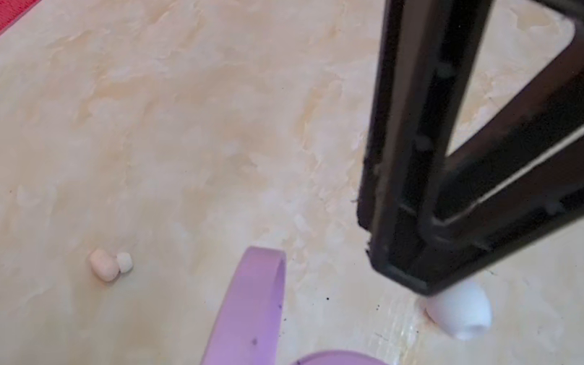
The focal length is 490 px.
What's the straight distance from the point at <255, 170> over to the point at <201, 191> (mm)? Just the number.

42

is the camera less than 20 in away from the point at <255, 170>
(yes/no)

Yes

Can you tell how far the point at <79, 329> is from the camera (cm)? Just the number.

28.7

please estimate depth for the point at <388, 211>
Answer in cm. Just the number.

10.2

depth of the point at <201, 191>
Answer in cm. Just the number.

34.7

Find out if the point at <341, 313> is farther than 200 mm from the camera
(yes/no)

Yes

